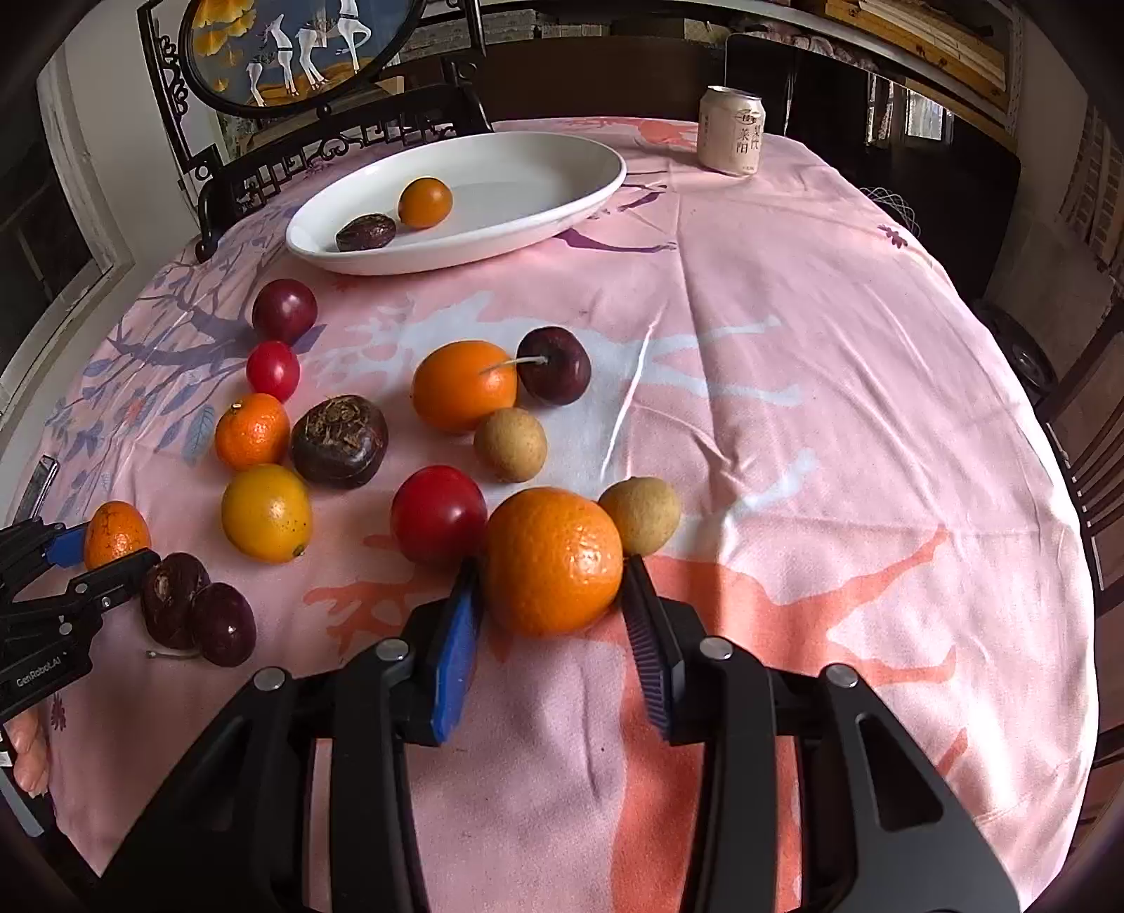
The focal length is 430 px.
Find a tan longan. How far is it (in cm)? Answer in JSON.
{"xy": [641, 515], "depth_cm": 11.7}
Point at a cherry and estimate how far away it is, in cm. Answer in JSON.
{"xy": [553, 366], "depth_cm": 15.5}
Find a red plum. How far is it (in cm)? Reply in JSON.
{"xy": [438, 515], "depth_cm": 12.0}
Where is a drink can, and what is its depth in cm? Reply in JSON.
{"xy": [731, 130], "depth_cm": 29.4}
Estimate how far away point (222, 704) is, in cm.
10.5
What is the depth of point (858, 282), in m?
0.216
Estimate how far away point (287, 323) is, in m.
0.198
